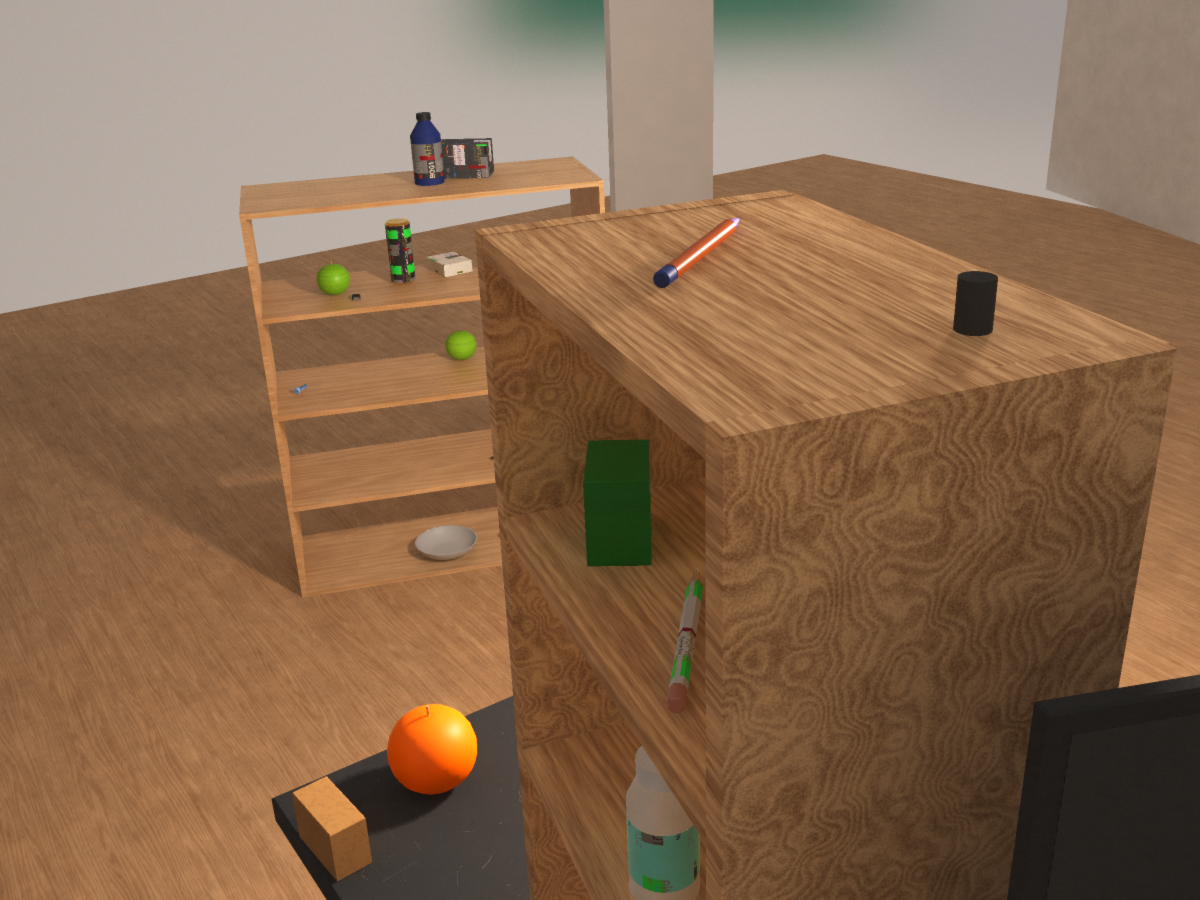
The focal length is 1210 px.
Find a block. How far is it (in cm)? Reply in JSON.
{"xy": [617, 503], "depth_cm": 69.4}
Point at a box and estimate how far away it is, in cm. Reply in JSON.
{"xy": [332, 828], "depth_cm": 99.8}
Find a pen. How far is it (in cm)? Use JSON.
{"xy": [694, 253], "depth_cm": 61.8}
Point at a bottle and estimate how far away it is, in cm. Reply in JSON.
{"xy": [659, 839], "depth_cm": 68.6}
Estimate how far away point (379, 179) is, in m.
2.583
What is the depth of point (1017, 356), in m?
0.488
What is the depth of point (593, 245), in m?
0.667
